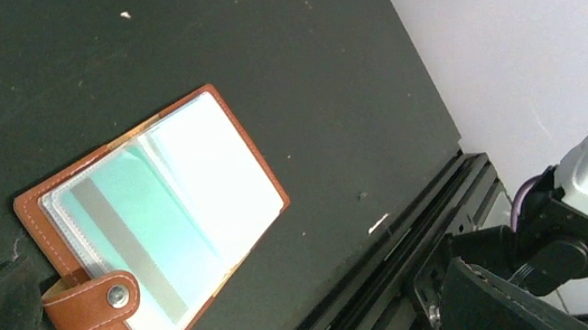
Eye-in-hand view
Input: In the direction the gripper is pointing, how far off is the card holder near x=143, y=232?
Output: 0.110 m
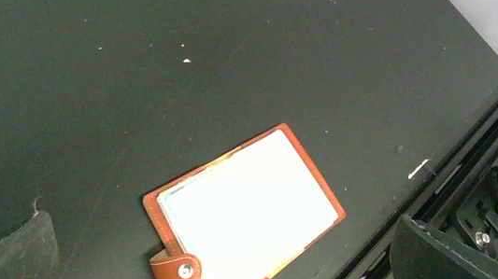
Input: In the direction the gripper is pointing, how far off is the card holder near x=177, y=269?
Output: 0.101 m
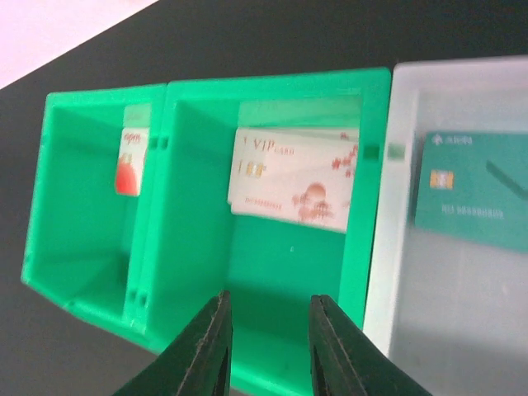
Input: In the direction the gripper is pointing, how far off is the green bin near x=133, y=264?
Output: 0.076 m
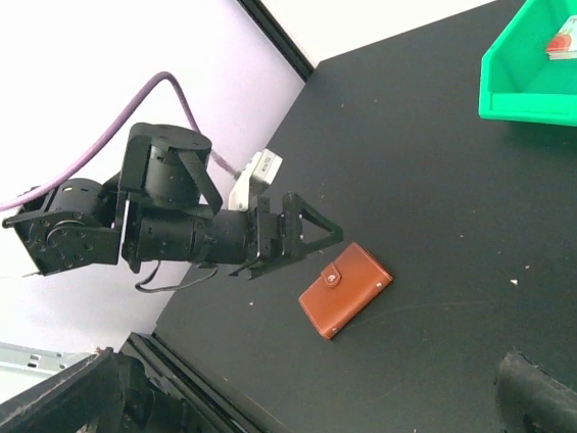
Input: In the direction the gripper is pointing, how far off is the orange leather?
Output: 0.335 m
